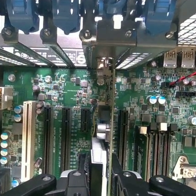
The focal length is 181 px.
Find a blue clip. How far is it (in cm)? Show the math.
Position in the image: (65, 11)
Edge pixels: (53, 14), (78, 13)
Apparent size = √((78 − 53)² + (14 − 13)²) = 25 px
Actual size ≈ 1.1 cm
Distance = focal length × actual size ÷ apparent size = 181 × 1.1 ÷ 25 = 8.0 cm
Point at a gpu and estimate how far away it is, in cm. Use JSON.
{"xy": [106, 117], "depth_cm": 15.1}
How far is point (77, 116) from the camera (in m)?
0.202
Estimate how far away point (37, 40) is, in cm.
10.1
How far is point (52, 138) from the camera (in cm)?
20.3
